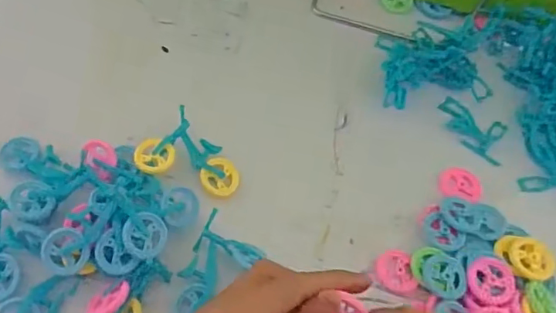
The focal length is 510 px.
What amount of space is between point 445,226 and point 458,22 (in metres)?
0.205

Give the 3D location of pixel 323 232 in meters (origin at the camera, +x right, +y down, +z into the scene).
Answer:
(0.031, 0.055, 0.389)

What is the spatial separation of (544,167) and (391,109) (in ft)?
0.409

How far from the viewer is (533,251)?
389mm

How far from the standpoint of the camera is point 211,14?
0.464 m

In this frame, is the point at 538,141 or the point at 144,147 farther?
the point at 538,141

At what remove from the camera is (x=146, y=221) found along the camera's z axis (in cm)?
32.6

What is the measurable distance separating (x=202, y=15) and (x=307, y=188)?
0.195 metres

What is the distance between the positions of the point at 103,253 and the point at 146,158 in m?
0.076

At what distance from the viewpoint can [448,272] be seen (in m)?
0.374

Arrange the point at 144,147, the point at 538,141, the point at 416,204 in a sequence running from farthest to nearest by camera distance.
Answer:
1. the point at 538,141
2. the point at 416,204
3. the point at 144,147

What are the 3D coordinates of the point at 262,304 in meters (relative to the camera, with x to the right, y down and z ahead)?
(-0.009, 0.072, 0.256)

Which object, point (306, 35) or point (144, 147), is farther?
point (306, 35)

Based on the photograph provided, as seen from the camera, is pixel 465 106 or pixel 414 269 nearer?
pixel 414 269

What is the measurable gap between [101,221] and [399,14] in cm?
34.2

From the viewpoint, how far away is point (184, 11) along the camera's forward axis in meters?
0.458

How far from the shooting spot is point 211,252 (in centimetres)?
34.9

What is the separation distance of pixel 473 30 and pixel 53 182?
38.1 centimetres

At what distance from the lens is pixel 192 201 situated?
354 millimetres

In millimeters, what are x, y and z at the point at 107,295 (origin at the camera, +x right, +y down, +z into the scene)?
(-107, 86, 312)

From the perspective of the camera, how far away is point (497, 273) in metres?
0.373

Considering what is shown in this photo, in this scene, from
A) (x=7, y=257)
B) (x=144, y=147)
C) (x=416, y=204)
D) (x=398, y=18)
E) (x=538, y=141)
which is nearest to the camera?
(x=7, y=257)

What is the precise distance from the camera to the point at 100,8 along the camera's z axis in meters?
0.434
